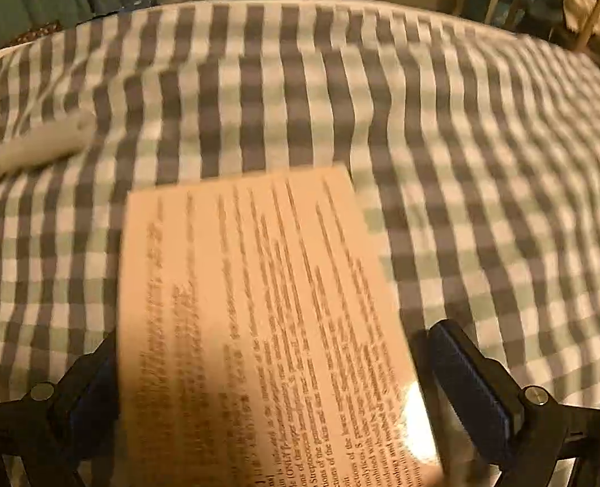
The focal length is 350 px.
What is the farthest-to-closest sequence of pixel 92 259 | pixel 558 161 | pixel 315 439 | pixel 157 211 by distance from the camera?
pixel 558 161 > pixel 92 259 > pixel 157 211 > pixel 315 439

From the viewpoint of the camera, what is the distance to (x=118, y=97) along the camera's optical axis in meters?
0.157

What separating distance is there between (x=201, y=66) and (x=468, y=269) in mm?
161

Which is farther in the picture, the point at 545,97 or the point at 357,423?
the point at 545,97

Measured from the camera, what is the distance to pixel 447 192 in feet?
0.468

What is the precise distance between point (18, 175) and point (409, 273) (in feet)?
0.647

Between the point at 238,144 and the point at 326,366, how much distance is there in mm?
104

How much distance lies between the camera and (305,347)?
81mm

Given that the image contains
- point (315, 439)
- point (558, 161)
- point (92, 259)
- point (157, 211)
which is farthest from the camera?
point (558, 161)

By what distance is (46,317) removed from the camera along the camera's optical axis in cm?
11.4

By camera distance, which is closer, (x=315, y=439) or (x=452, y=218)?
(x=315, y=439)

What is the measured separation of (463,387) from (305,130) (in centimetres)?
12.0

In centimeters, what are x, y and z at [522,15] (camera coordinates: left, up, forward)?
(-88.9, 88.0, 94.5)

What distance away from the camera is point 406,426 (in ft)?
0.231

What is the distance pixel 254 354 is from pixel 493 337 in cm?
8.8

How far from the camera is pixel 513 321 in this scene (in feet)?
0.374

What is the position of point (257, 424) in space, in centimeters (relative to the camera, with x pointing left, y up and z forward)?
(0.9, -4.1, 7.1)

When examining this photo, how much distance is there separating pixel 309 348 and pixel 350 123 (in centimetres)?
11.0

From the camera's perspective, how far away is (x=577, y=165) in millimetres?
151

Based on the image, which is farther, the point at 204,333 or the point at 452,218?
the point at 452,218

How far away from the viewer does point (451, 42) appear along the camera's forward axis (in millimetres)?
183

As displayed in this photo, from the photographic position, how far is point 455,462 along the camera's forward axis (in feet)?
0.296

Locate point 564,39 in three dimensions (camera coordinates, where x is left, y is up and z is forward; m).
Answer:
(-0.956, 0.706, 0.815)
